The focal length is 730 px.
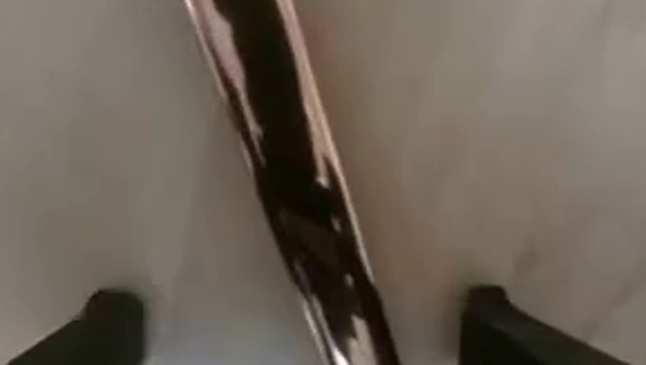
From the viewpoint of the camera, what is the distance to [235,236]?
0.095m

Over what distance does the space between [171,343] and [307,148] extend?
0.109 feet

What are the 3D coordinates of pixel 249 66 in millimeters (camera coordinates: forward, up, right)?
(89, 14, -9)

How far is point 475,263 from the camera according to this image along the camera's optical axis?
100mm

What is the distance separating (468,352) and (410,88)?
0.117ft

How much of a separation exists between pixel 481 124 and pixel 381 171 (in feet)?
0.046

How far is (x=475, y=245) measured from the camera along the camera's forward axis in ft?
0.327

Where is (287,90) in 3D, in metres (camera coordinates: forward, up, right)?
(0.090, 0.011, -0.005)

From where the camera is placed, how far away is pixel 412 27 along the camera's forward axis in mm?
92

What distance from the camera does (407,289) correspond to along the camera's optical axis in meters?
0.100

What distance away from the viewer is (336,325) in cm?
9.9

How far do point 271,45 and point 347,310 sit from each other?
37 mm

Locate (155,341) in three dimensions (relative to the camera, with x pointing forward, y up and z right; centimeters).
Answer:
(9.8, -2.2, -2.3)

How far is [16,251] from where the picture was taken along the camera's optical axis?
9.2 centimetres

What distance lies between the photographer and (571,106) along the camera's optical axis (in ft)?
0.317

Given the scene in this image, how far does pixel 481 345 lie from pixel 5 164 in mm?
65

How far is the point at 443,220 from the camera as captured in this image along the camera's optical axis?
0.323 feet

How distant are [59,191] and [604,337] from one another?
7.7 cm
